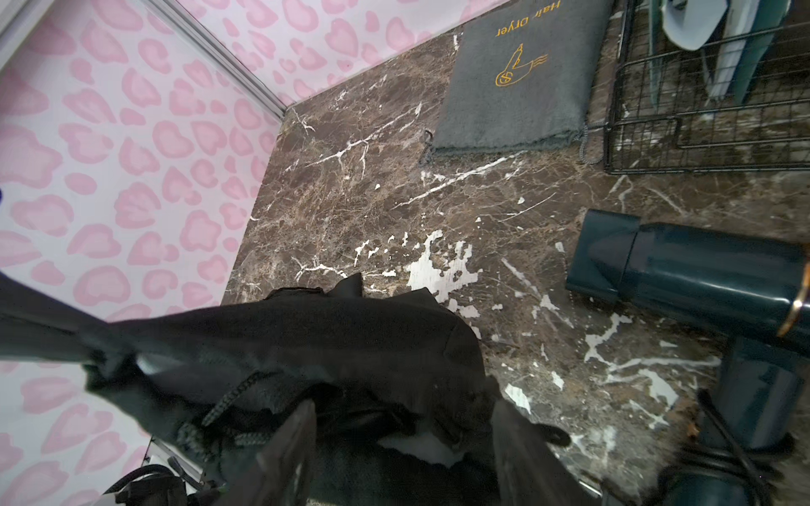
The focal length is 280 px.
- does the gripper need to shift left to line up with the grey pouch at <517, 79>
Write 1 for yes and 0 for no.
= 0
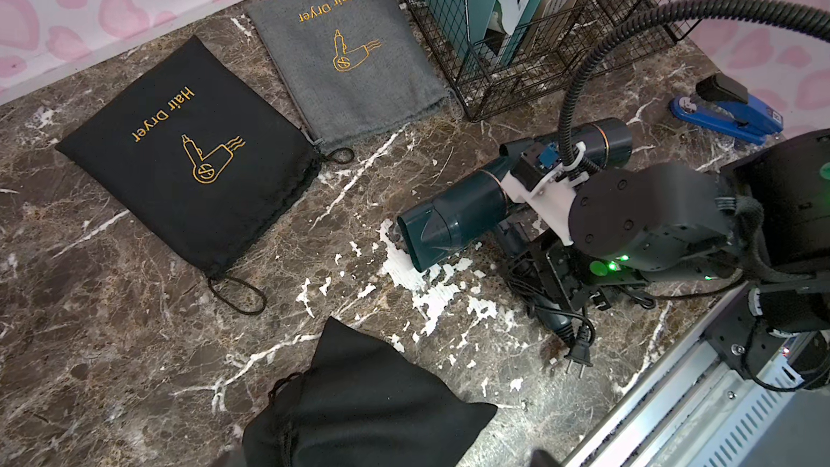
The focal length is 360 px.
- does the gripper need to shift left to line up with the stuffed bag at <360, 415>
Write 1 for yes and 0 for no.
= 1
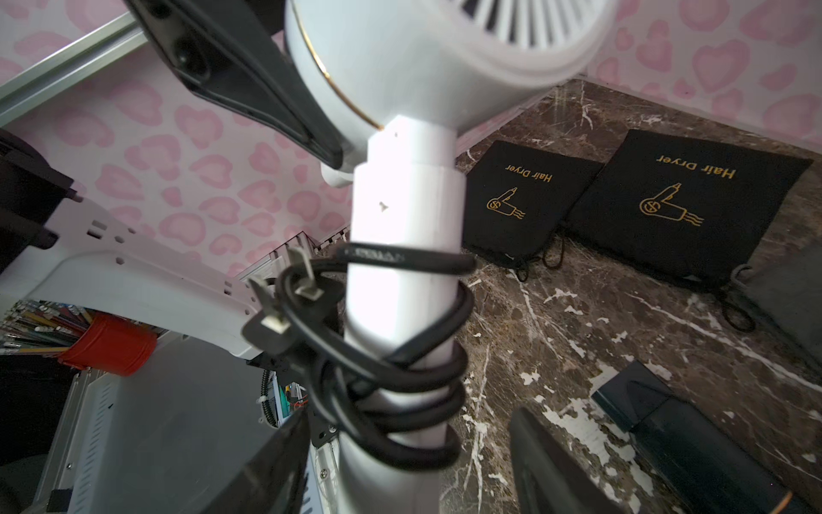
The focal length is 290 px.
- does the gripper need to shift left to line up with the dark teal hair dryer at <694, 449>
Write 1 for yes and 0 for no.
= 0
